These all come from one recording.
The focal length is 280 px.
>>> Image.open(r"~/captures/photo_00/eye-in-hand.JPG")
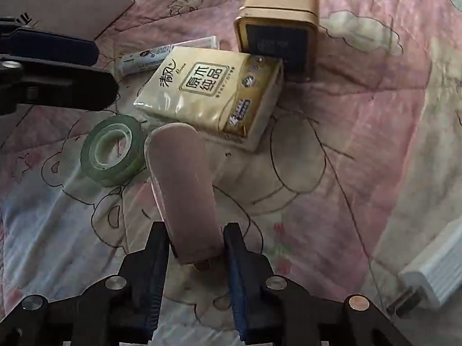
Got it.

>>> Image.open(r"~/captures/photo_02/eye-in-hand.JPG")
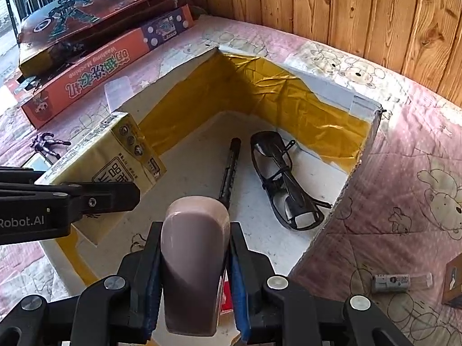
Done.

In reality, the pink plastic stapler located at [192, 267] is 2cm wide.
